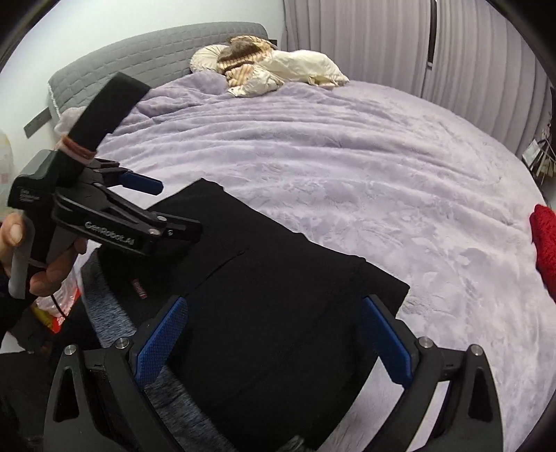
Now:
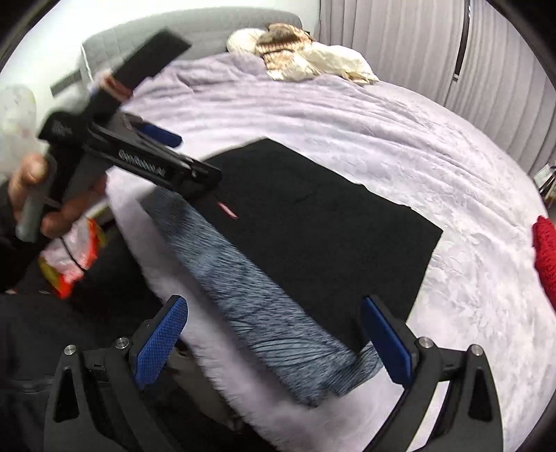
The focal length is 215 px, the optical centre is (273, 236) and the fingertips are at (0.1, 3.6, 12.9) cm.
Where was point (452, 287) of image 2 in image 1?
[433, 334]
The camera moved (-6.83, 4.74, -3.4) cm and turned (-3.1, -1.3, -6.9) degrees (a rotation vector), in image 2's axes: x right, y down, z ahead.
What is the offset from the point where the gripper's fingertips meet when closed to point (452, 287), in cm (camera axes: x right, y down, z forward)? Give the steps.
Match in image 1: (433, 334)
Lens distortion: too large to triangulate
Estimated depth: about 18.9 cm
Right of the camera: about 22.2 cm
Down from the camera: about 6.3 cm
From the fingertips = (right, down, depth) - fingertips = (22.2, 6.3, 18.9) - (0.1, 3.6, 12.9) = (22.1, 2.7, 6.0) cm
Between the fingers? no
